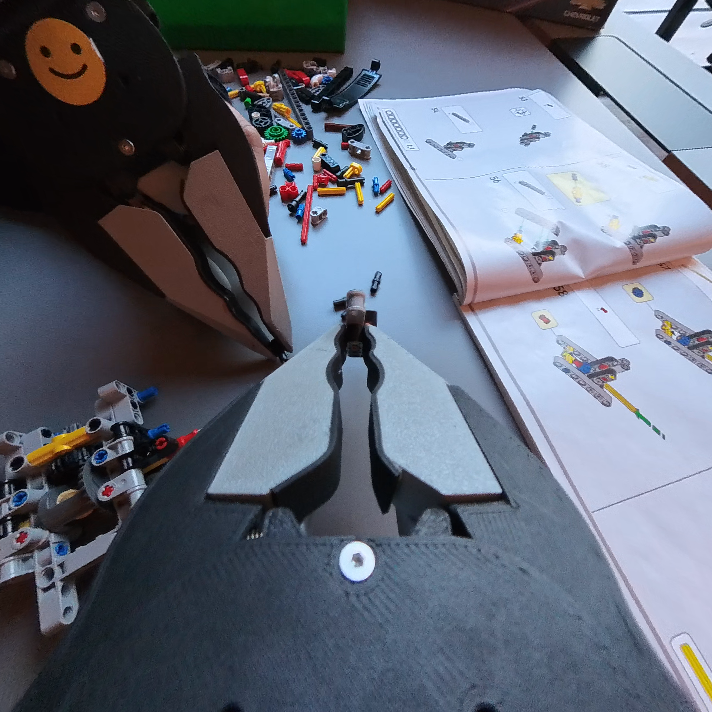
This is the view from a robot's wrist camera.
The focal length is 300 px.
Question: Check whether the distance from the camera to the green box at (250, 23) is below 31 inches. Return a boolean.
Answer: true

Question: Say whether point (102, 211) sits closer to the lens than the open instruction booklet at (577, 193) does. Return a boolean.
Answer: true

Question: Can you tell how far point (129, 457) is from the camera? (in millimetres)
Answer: 132 millimetres

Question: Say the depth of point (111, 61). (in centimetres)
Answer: 11.4 centimetres

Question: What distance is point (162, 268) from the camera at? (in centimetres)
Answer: 14.5 centimetres

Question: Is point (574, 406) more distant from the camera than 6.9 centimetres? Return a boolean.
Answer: true

